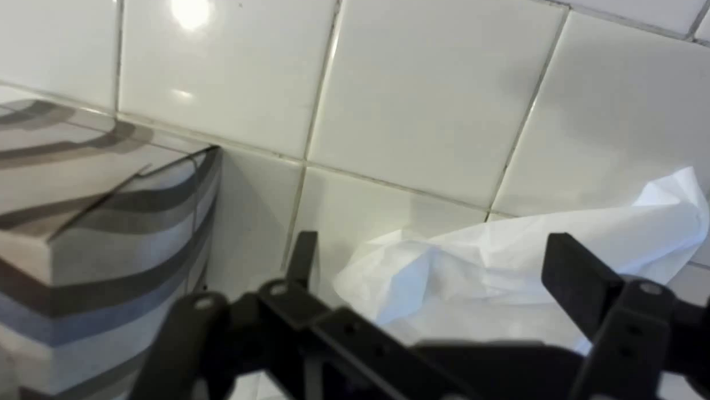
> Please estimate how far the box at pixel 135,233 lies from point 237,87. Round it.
~10 cm
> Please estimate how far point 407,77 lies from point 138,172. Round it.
~14 cm
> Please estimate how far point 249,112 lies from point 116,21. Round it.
~8 cm
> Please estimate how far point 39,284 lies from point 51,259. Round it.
~1 cm
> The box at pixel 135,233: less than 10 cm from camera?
no
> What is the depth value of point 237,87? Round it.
~23 cm
